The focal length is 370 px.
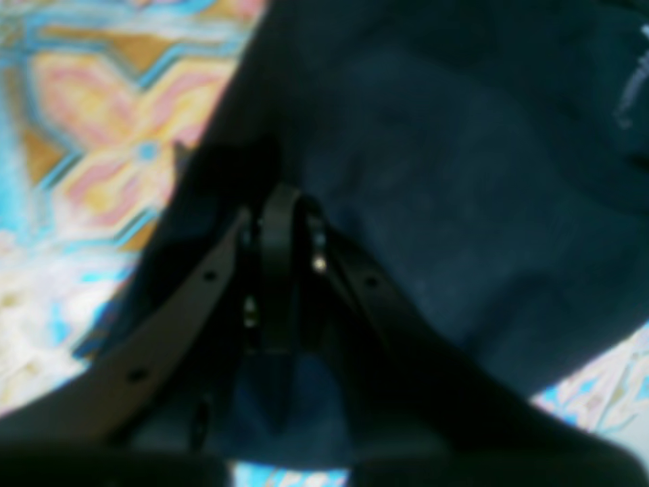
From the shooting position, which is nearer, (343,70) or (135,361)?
(135,361)

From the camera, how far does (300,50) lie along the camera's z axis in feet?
0.416

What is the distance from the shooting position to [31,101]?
112 millimetres

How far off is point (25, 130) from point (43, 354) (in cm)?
9.1

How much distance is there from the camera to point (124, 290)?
0.474 ft

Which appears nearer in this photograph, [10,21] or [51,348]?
[10,21]

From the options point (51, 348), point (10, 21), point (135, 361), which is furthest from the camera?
point (51, 348)

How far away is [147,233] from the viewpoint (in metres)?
0.139

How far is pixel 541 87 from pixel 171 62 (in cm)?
14.6

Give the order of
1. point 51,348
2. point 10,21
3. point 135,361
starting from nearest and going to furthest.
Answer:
point 135,361
point 10,21
point 51,348

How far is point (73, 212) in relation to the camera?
0.420 feet

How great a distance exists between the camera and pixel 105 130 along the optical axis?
0.123 meters

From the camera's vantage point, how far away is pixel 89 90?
117 millimetres

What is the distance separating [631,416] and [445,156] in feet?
1.072

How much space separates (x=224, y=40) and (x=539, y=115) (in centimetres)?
13.2

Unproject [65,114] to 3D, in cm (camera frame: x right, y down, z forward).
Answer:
(-8.8, -4.4, 11.7)

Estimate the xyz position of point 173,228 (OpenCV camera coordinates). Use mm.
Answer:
(-58, -6, 136)

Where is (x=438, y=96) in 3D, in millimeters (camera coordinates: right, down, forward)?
(43, -57, 148)

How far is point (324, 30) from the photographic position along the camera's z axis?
0.127 meters

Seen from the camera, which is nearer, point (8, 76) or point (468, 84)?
point (8, 76)

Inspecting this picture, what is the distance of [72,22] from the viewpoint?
10.9cm

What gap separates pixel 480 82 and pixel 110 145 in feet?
0.467

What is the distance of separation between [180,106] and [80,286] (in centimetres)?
8.1
